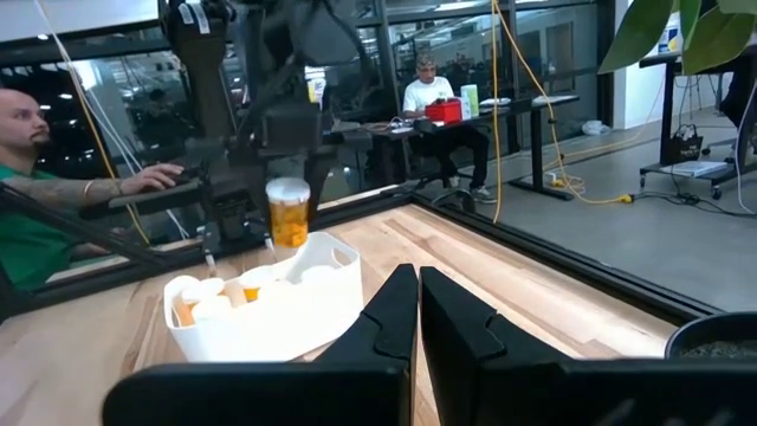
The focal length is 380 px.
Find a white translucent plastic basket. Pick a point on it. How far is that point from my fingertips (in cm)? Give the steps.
Where the fingertips would meet: at (421, 279), depth ≈ 10.9 cm
White translucent plastic basket: at (303, 312), depth ≈ 38.4 cm
Forward = object depth - fingertip depth = 38.4 - 10.9 = 27.5 cm
Right of the fingertips ≈ -9.1 cm
Down from the fingertips ≈ 8.1 cm
Total distance = sqrt(forward^2 + right^2 + down^2) = sqrt(27.5^2 + (-9.1)^2 + 8.1^2) = 30.1 cm
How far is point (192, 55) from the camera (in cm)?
52.2
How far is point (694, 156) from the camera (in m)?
2.919
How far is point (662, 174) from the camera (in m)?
3.057
